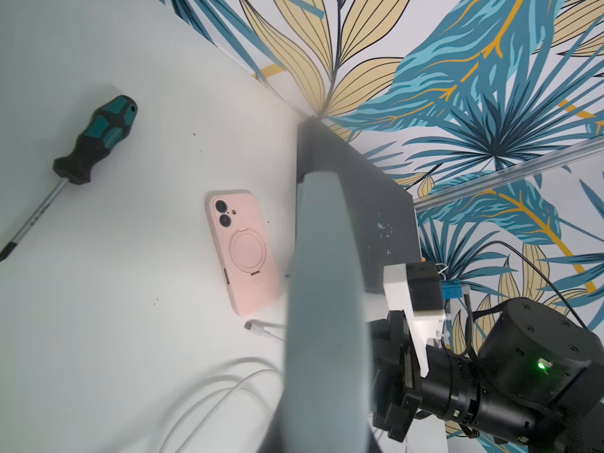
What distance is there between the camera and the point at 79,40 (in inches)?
10.91

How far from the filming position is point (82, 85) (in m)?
0.269

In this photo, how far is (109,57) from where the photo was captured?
294 mm

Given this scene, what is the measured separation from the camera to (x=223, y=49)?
43.3 cm

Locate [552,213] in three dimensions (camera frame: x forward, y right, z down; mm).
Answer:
(637, 673, -34)

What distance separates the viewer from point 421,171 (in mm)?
745

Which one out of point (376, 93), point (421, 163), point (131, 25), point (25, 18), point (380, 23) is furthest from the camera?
point (421, 163)

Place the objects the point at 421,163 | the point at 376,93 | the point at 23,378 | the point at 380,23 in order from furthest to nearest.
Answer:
the point at 421,163
the point at 376,93
the point at 380,23
the point at 23,378

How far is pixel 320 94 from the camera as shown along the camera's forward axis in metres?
0.508

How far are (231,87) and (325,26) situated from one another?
0.172m

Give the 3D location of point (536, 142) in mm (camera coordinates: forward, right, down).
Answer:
(621, 611, -204)

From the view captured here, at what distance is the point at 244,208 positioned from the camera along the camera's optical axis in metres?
0.359

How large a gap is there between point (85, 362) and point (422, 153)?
0.736 meters

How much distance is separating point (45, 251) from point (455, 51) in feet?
1.978

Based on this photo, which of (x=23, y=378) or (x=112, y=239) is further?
(x=112, y=239)

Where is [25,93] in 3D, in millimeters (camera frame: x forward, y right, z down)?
(238, -243, -110)

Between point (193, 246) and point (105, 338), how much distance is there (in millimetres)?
111

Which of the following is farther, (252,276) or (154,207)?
(252,276)

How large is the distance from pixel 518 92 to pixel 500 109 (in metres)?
0.043

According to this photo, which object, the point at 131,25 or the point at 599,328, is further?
the point at 599,328

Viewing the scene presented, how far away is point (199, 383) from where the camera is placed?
0.910 ft

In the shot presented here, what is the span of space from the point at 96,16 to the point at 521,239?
95.7cm

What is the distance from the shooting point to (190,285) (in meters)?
0.295
